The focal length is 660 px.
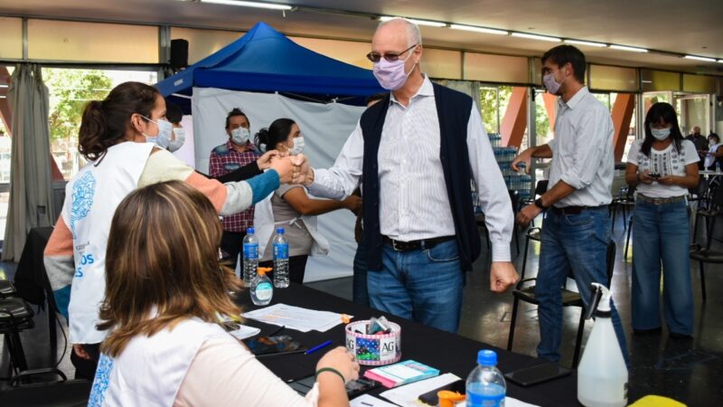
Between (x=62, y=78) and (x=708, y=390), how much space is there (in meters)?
8.30

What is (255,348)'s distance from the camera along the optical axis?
1.87 m

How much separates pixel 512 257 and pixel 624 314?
2738 millimetres

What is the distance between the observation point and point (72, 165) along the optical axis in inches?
356

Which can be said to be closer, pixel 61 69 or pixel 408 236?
pixel 408 236

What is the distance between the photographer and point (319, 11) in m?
8.83

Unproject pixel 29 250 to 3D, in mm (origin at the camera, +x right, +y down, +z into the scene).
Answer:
(-2085, 292, 4113)

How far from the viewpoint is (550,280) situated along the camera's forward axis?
3.46 meters

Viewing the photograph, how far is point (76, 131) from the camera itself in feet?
29.4

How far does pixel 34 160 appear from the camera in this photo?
326 inches

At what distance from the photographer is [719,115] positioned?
17703mm

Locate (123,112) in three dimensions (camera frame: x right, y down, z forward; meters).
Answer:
(-0.75, -0.29, 2.07)

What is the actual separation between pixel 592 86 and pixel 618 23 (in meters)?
4.62

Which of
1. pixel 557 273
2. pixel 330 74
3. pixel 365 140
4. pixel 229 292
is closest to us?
pixel 229 292

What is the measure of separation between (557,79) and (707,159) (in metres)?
12.9

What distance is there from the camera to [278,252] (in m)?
2.96

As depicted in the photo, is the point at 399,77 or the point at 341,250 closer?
the point at 399,77

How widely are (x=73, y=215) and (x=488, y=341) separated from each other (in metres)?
3.10

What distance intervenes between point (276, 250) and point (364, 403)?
5.33 feet

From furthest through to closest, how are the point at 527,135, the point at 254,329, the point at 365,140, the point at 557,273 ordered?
the point at 527,135
the point at 557,273
the point at 365,140
the point at 254,329

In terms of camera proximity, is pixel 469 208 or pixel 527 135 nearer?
pixel 469 208

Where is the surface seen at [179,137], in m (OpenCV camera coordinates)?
(-0.97, -0.35, 3.49)

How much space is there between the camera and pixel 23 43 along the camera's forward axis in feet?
27.3
